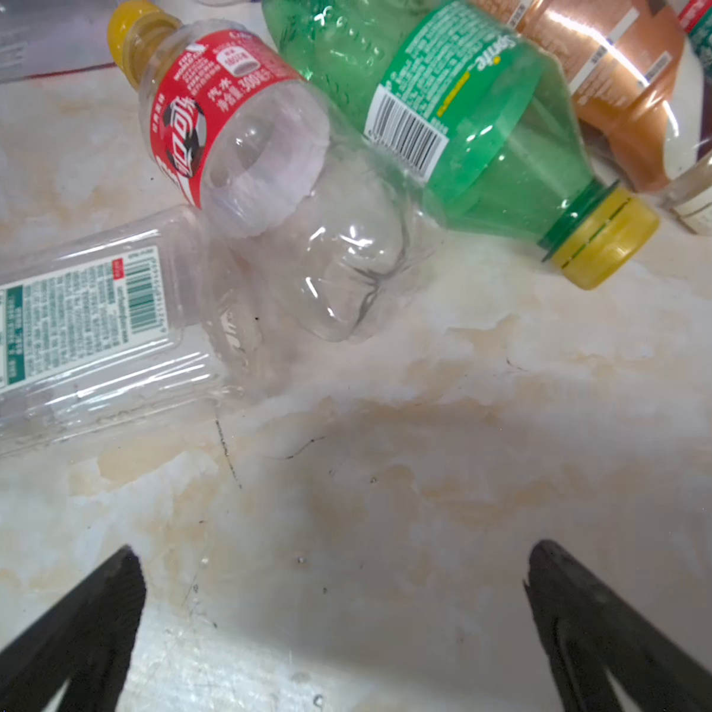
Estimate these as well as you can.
Q1. After a left-right flip of the image, is the red-labelled bottle located at (225, 123) to the right or left of the white-and-green label located at (40, 345)?
A1. Left.

Q2. Which side of the photo is the red-labelled bottle located at (225, 123) on, right or left?
A2. Left.

